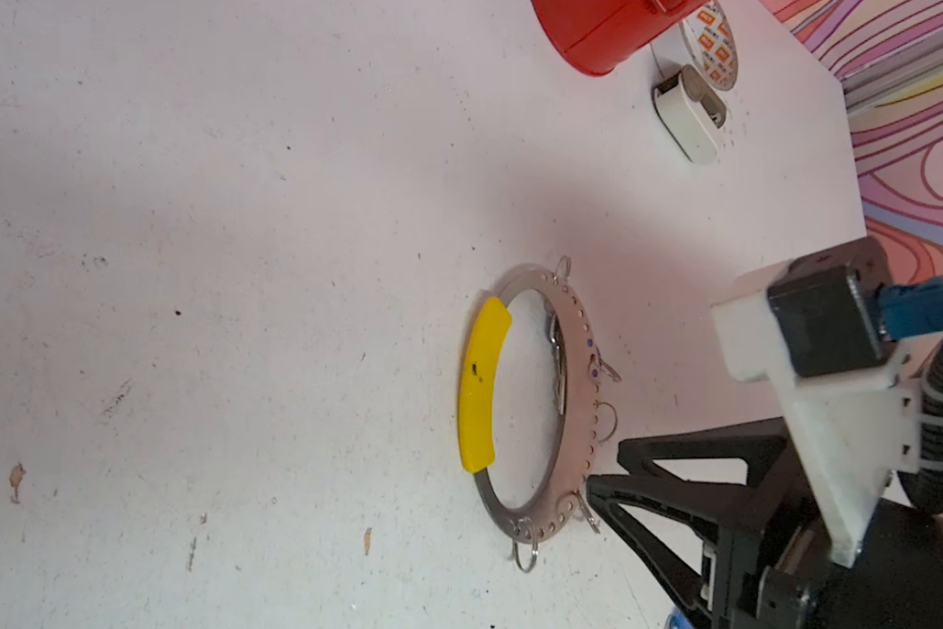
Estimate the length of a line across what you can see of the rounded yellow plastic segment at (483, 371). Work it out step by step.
Actual span ≈ 8.2 cm
Edge pixels: (470, 473), (493, 297)
Apparent span = √((493 - 470)² + (473 - 297)²) = 177 px
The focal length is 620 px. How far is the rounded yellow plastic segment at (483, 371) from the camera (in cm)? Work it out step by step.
Depth = focal length × actual span / apparent span = 620 × 8.2 / 177 = 28.7 cm
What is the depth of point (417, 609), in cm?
26.2
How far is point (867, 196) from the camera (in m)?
0.788
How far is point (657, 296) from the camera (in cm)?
41.6
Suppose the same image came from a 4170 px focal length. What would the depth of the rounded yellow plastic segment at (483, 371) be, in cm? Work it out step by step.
Depth = focal length × actual span / apparent span = 4170 × 8.2 / 177 = 193.2 cm
